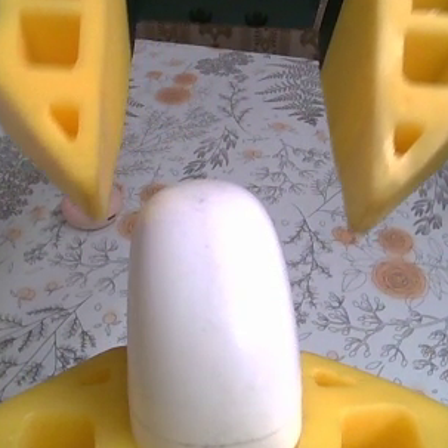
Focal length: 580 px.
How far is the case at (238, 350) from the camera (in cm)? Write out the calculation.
Actual span ≈ 1.9 cm
Edge pixels: (128, 354), (298, 349)
Span in pixels = √((298 − 128)² + (354 − 349)²) = 170 px
Distance = focal length × actual span / span in pixels = 580 × 1.9 / 170 = 6.5 cm
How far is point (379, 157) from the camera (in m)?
0.097
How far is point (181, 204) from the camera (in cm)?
7.3
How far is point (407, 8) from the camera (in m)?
0.100
